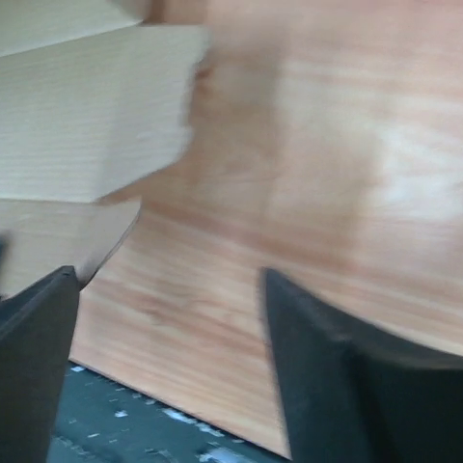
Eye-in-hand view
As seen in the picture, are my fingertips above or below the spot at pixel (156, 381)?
above
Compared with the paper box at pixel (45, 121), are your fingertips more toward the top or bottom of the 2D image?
bottom
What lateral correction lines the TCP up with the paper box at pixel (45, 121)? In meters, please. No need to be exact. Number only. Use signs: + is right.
-0.07
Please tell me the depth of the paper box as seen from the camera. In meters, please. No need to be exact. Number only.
0.26
